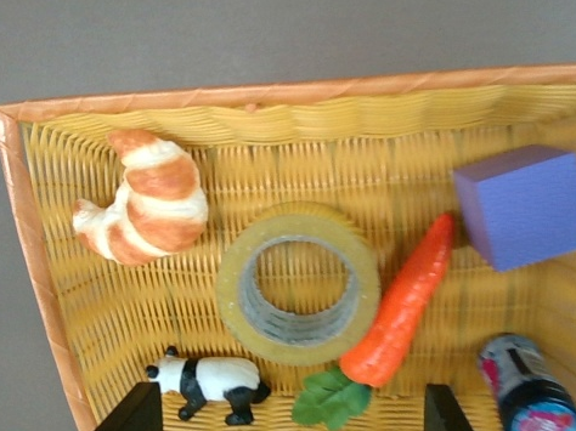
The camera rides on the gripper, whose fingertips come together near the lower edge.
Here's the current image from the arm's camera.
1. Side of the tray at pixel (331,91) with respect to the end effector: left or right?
Going by the photo, right.
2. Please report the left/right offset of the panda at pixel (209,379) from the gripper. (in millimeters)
77 mm to the left.
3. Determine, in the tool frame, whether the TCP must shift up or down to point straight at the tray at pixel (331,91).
Move the gripper up.
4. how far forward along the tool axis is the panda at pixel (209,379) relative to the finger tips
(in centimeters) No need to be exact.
19 cm more.
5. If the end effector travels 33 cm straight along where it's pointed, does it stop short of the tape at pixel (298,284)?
No.
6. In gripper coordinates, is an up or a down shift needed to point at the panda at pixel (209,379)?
Move down.
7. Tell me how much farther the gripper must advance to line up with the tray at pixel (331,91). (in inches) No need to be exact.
5 in along the approach axis.
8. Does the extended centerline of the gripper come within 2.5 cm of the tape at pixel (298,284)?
Yes.
